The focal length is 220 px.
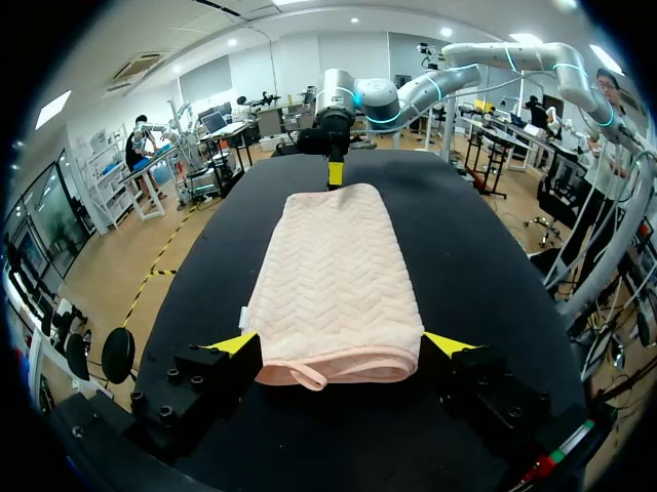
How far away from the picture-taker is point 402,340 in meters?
0.184

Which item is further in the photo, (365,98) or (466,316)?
(365,98)

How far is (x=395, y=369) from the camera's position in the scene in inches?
7.11

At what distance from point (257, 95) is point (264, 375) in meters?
4.391

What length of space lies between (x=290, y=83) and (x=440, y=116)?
263.6 cm

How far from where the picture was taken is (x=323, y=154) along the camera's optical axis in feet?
1.394

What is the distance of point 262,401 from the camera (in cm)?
18.5

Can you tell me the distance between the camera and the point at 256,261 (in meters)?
0.334

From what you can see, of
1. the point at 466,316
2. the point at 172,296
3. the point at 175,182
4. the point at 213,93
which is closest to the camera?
the point at 466,316

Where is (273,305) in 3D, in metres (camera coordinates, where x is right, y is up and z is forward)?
(-0.079, -0.065, 0.259)

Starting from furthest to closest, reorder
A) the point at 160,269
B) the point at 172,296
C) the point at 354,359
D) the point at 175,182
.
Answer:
1. the point at 175,182
2. the point at 160,269
3. the point at 172,296
4. the point at 354,359

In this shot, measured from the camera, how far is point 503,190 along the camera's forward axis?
1971mm

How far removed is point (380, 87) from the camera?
0.378 m

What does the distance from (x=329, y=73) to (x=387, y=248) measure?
0.471m

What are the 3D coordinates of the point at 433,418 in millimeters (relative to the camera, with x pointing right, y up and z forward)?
(99, -170, 159)

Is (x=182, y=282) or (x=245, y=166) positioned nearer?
(x=182, y=282)

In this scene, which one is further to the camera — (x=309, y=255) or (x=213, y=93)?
(x=213, y=93)

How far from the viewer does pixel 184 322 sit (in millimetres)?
252

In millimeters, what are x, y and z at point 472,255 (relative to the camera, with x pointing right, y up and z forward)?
(229, -3, 318)

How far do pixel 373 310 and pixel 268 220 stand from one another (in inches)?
11.18

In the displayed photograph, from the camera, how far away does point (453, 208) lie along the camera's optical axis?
0.420 meters

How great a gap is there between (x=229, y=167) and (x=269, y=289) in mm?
2318

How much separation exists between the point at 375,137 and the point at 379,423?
3430 millimetres
